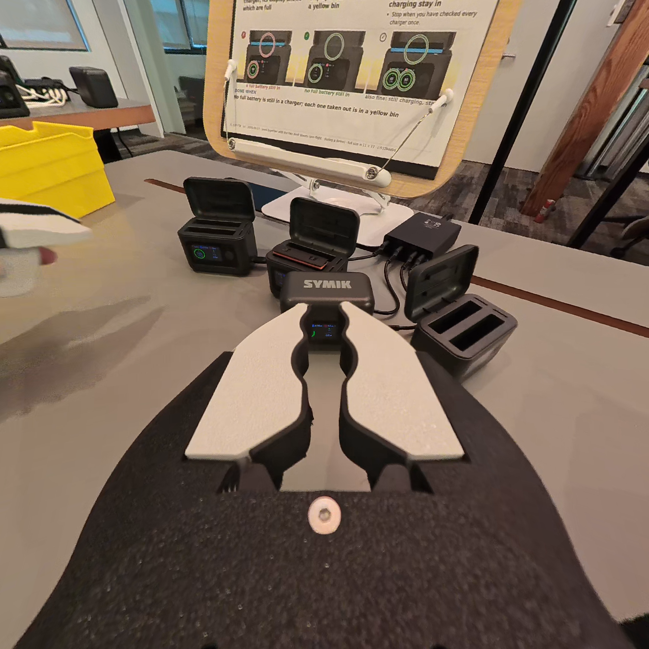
Question: Would you say pixel <575, 188> or pixel <462, 210> is farther from the camera?
[1] pixel <575, 188>
[2] pixel <462, 210>
Answer: 1

Question: Does pixel <527, 177> or pixel <274, 202> sit farther from the camera?
[1] pixel <527, 177>
[2] pixel <274, 202>
Answer: 1

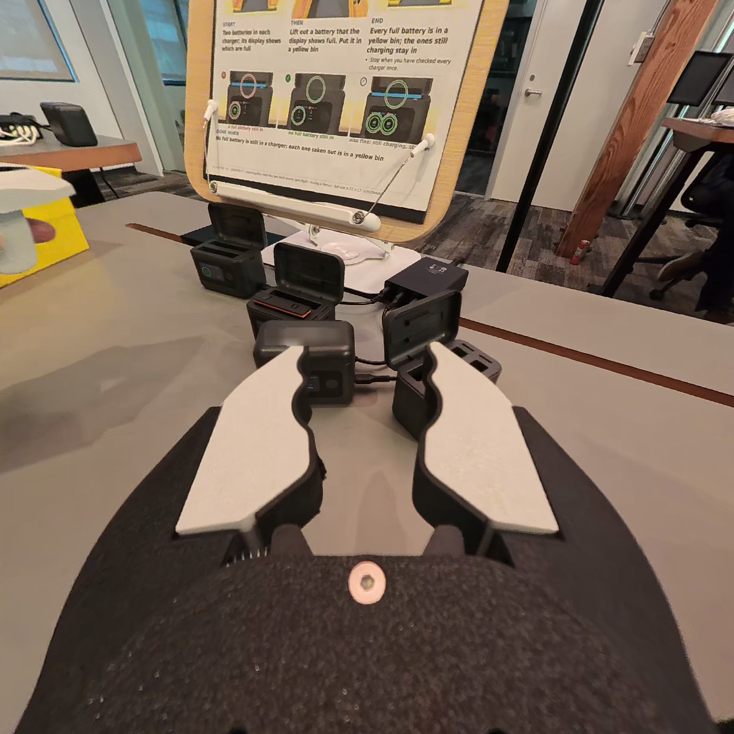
Question: Would you say pixel <197, 241> or pixel <677, 16> is farther from the camera?
[1] pixel <197, 241>
[2] pixel <677, 16>
Answer: 2

Question: Does pixel <679, 125> or pixel <675, 65> sit farther from the camera?
[1] pixel <675, 65>
[2] pixel <679, 125>
Answer: 1

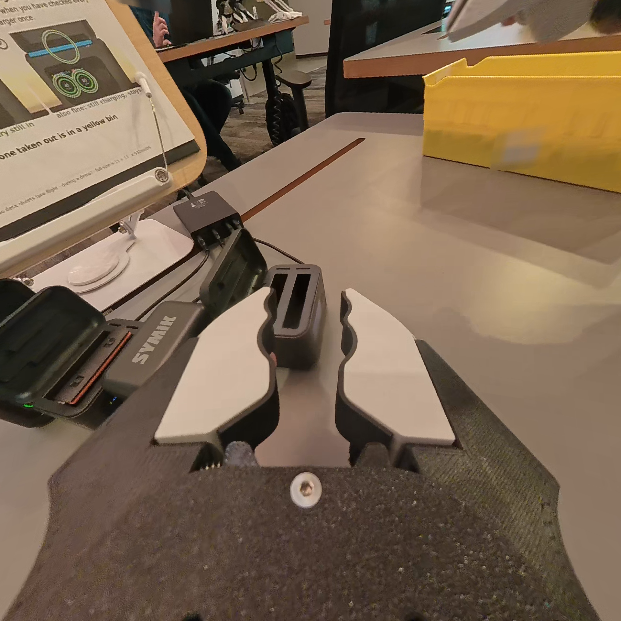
Question: Would you say pixel <201, 164> or pixel <234, 64> is farther from the camera?
[1] pixel <234, 64>
[2] pixel <201, 164>
Answer: 1

Question: Does pixel <430, 274> or pixel <486, 129> sit farther from the camera?
[1] pixel <486, 129>
[2] pixel <430, 274>
Answer: 1

